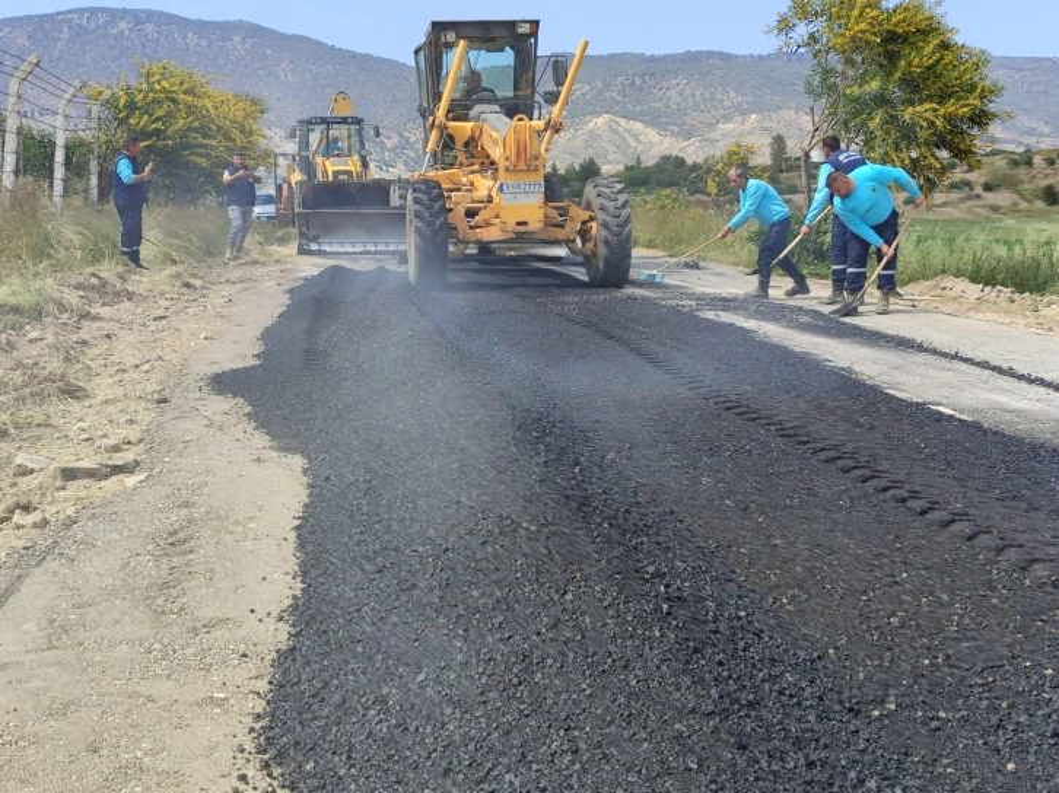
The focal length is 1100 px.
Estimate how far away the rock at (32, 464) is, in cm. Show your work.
Endpoints: (11, 466), (48, 465)
Physical size ~ 17.3 cm
Size in pixels = sqrt((48 - 11)**2 + (466 - 465)**2) = 37 px
Depth = focal length * physical size / size in pixels = 1100 * 17.3 / 37 = 514.3 cm
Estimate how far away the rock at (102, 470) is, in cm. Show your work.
Endpoints: (54, 472), (137, 467)
Physical size ~ 38.3 cm
Size in pixels = sqrt((137 - 54)**2 + (472 - 467)**2) = 83 px
Depth = focal length * physical size / size in pixels = 1100 * 38.3 / 83 = 507.6 cm
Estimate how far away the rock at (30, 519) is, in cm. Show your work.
Endpoints: (12, 522), (47, 518)
Physical size ~ 14.4 cm
Size in pixels = sqrt((47 - 12)**2 + (522 - 518)**2) = 35 px
Depth = focal length * physical size / size in pixels = 1100 * 14.4 / 35 = 452.6 cm
